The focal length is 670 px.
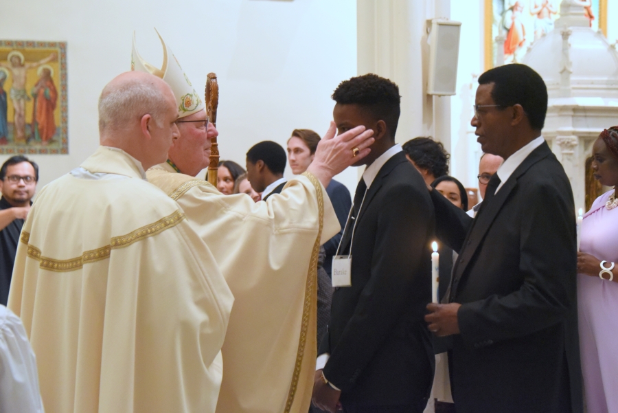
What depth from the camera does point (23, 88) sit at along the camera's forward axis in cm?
725

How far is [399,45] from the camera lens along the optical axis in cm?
590

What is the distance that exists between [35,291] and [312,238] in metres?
0.95

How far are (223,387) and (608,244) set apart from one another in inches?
62.6

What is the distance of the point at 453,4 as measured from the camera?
10242 mm

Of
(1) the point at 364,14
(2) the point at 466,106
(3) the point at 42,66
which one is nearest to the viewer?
(1) the point at 364,14

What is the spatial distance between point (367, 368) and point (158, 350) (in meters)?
0.77

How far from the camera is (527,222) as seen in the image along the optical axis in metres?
2.10

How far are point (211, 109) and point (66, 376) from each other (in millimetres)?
1739

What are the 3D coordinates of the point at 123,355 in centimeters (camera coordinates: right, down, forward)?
(-51, 41, 188)

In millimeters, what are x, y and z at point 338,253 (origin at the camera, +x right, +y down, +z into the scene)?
(111, 173, 2502)

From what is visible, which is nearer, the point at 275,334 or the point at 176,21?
the point at 275,334

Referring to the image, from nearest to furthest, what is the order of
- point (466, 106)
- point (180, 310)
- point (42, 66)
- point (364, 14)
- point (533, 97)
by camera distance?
point (180, 310)
point (533, 97)
point (364, 14)
point (42, 66)
point (466, 106)

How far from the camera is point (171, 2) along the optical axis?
24.5 ft

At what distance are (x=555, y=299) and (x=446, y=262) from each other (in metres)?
1.07

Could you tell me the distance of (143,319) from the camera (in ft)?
6.31

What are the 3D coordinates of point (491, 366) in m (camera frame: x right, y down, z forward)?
(0.60, 0.52, 2.21)

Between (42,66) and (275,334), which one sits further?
(42,66)

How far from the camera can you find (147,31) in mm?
7387

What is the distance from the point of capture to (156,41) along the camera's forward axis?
7422mm

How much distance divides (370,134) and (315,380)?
0.93 metres

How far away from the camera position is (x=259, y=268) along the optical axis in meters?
2.40

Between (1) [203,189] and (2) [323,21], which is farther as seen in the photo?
(2) [323,21]
